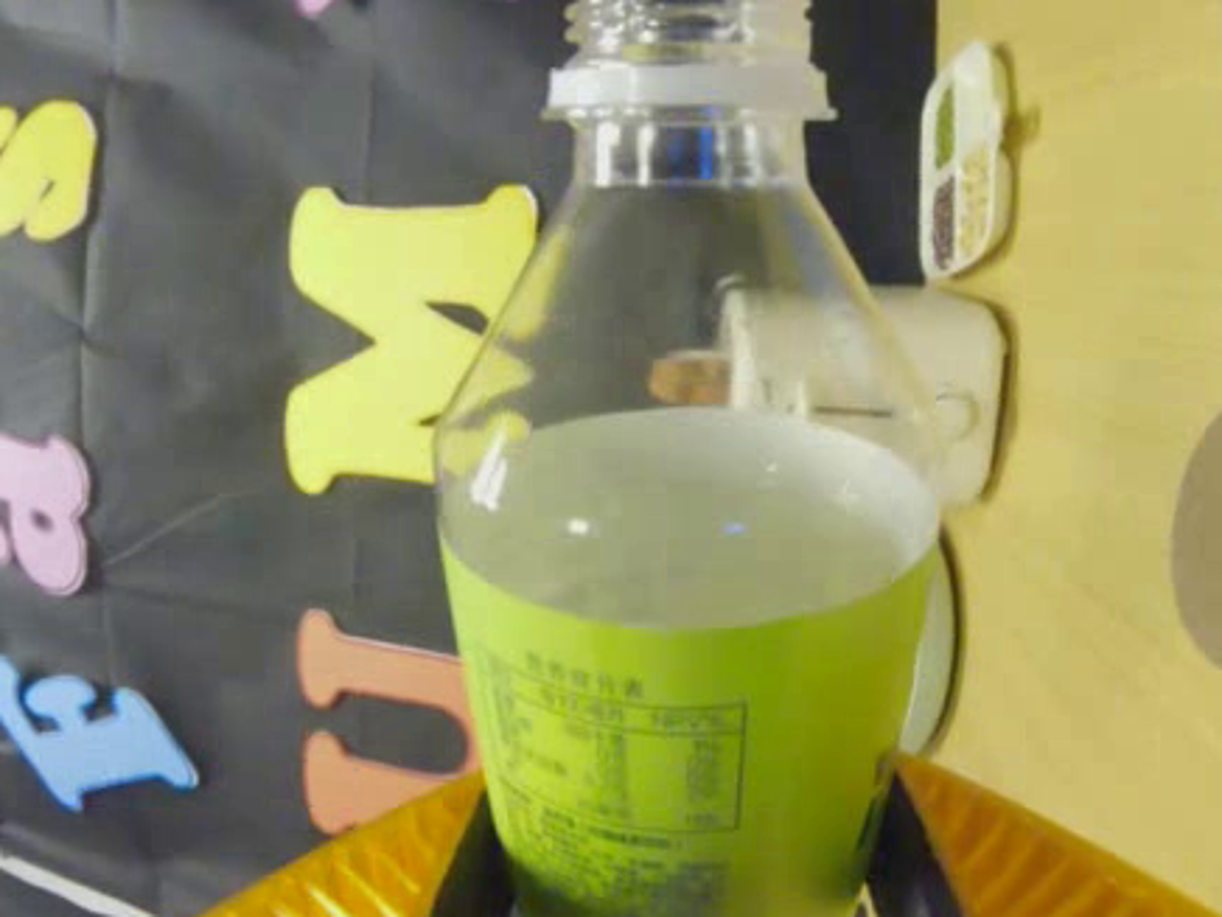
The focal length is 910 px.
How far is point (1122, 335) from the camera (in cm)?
41.9
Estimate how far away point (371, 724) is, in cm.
92.3
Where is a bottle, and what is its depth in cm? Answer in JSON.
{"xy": [685, 455], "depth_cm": 9.3}
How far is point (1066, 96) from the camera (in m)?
0.48
